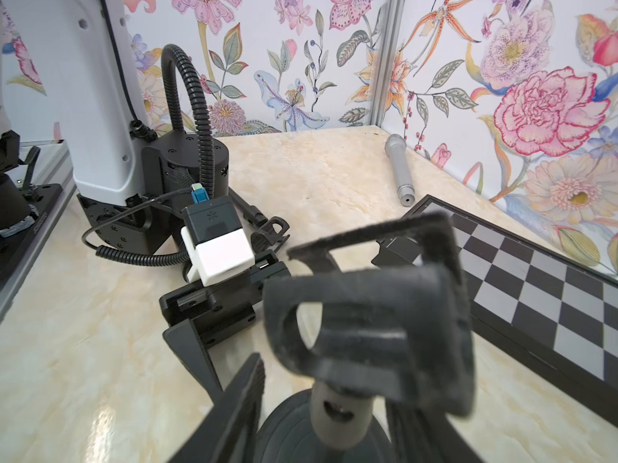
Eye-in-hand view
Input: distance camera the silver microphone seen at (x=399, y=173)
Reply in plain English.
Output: It's 48.2 cm away.
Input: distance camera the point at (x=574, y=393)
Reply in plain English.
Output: It's 23.1 cm away.
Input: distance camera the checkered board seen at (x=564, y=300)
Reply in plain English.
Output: It's 27.1 cm away.
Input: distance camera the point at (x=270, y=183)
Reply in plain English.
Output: It's 49.4 cm away.
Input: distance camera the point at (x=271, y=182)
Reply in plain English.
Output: It's 49.7 cm away.
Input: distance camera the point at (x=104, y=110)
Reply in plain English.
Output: It's 20.4 cm away.
